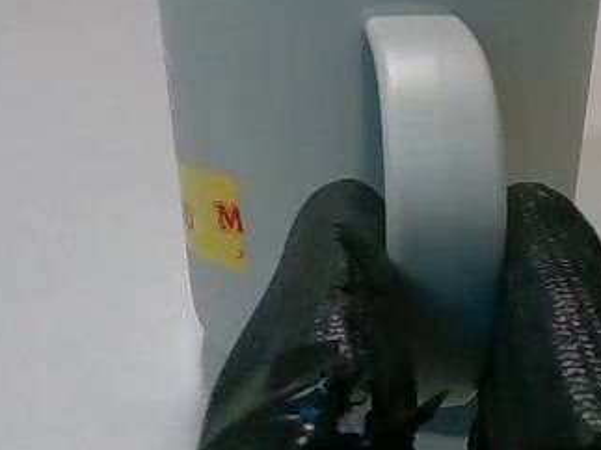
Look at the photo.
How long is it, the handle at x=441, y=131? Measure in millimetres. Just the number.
45
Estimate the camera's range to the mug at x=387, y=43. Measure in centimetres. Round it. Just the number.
9
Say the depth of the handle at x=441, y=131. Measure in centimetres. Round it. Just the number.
8
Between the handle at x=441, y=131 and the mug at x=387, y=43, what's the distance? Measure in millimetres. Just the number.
15
